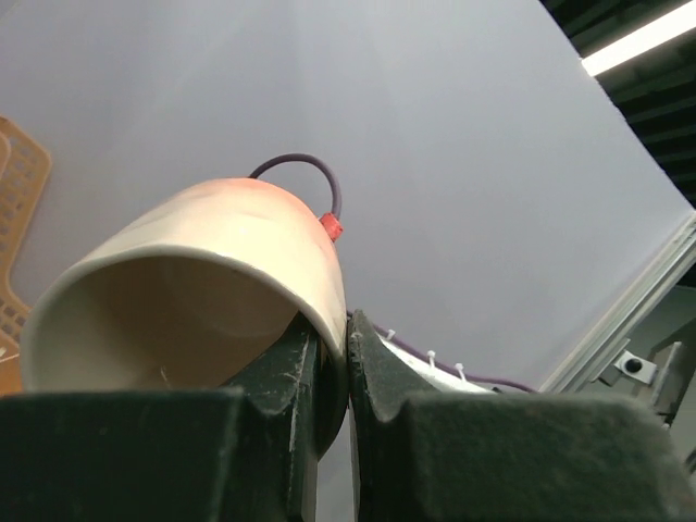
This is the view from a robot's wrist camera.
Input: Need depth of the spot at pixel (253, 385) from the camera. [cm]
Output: Approx. 8.0 cm.
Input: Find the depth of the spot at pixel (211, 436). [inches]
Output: Approx. 1.3 in.
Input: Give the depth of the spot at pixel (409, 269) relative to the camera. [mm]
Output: Approx. 693 mm.
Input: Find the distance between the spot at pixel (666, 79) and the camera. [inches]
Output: Approx. 83.8 in.
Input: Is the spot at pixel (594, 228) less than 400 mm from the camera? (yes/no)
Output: No.
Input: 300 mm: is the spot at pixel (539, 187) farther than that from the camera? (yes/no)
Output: Yes.
